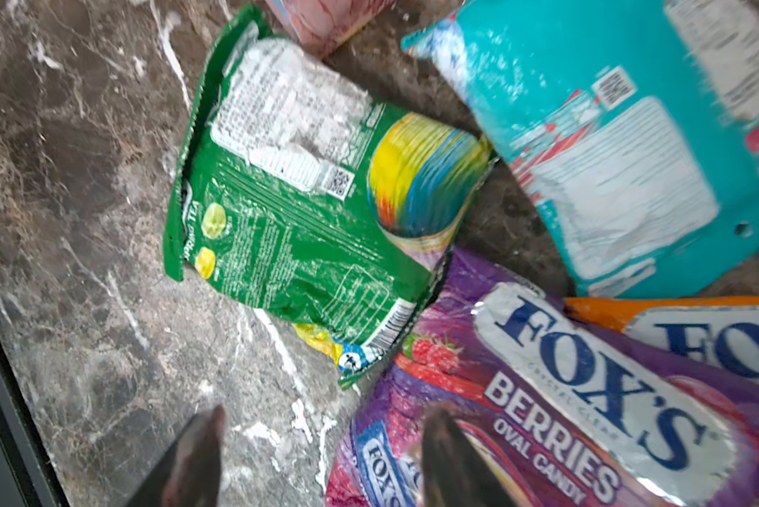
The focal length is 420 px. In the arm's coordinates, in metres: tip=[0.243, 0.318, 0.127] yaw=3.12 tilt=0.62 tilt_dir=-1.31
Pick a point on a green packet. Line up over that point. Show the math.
Green packet: at (326, 185)
Going straight down, the gripper lands at: (362, 341)
Gap right in the picture ≈ -0.014 m
Gap up in the picture ≈ 0.065 m
Picture right, in the arm's axes = (cos(yaw), sin(yaw)) = (cos(3.12), sin(3.12)) = (-1.000, 0.022)
Picture up, in the arm's axes = (-sin(yaw), cos(yaw)) = (-0.022, -1.000)
Move = gap right · picture right + gap up · picture up = -0.014 · (-1.000, 0.022) + 0.065 · (-0.022, -1.000) = (0.013, -0.065) m
Target = tip + move = (0.243, 0.318) + (0.013, -0.065) = (0.256, 0.253) m
Length of the move = √(0.013² + (-0.065)²) = 0.066 m
Lined up to begin with (within 0.02 m)? 0.066 ≥ 0.02, so no
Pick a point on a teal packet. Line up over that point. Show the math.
Teal packet: at (678, 143)
Going straight down, the gripper lands at: (362, 341)
Gap right in the picture ≈ 0.127 m
Gap up in the picture ≈ 0.079 m
Picture right, in the arm's axes = (cos(yaw), sin(yaw)) = (cos(3.12), sin(3.12)) = (-1.000, 0.022)
Picture up, in the arm's axes = (-sin(yaw), cos(yaw)) = (-0.022, -1.000)
Move = gap right · picture right + gap up · picture up = 0.127 · (-1.000, 0.022) + 0.079 · (-0.022, -1.000) = (-0.129, -0.076) m
Target = tip + move = (0.243, 0.318) + (-0.129, -0.076) = (0.114, 0.242) m
Length of the move = √((-0.129)² + (-0.076)²) = 0.150 m
Lined up to begin with (within 0.02 m)? 0.150 ≥ 0.02, so no
